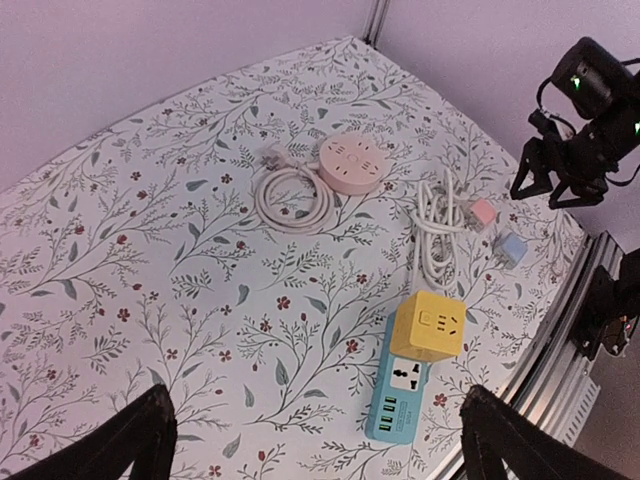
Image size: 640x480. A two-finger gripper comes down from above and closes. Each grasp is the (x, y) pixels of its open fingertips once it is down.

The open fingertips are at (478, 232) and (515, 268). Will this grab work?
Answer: No

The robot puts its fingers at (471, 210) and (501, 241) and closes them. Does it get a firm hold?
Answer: No

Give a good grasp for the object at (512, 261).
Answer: [[489, 233], [525, 270]]

